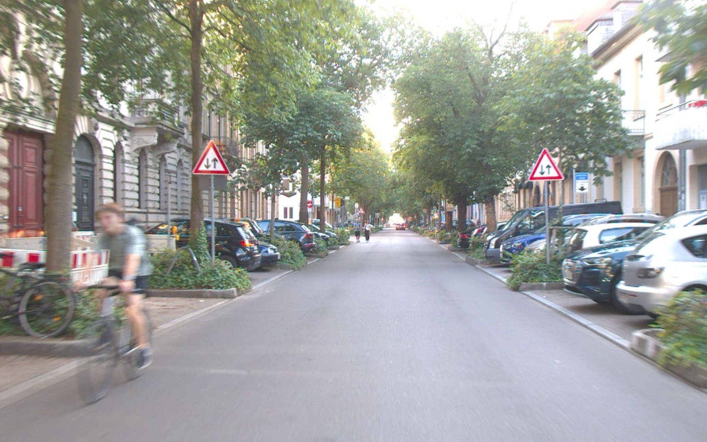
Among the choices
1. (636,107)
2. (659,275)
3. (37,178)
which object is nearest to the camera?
(659,275)

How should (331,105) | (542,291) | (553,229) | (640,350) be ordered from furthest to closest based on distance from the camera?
1. (331,105)
2. (553,229)
3. (542,291)
4. (640,350)

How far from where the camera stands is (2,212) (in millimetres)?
18827

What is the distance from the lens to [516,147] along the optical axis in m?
33.4

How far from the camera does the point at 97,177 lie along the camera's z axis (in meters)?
25.6

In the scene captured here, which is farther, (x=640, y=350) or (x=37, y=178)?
(x=37, y=178)

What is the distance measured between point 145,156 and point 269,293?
14.9 meters

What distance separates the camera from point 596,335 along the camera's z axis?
416 inches

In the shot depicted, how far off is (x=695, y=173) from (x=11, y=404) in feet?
74.8

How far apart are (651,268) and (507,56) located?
19201mm

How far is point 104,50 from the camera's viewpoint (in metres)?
16.7

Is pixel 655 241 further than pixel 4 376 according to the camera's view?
Yes

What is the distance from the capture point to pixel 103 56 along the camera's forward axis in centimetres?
1626

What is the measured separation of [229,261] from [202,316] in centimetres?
412

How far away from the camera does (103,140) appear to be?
25559mm

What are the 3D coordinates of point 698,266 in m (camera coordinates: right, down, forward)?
(4.85, 0.61, 10.25)

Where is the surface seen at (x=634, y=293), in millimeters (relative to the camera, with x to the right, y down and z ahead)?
(4124, 1013, 10743)

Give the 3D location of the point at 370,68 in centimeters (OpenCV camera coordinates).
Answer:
(83, -709, 3591)

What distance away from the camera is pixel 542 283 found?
17.1 meters

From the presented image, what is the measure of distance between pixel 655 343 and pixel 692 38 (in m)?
3.38

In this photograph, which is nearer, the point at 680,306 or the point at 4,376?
the point at 4,376

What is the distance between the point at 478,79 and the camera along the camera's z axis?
2870 cm

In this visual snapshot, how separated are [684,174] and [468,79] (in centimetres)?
1106
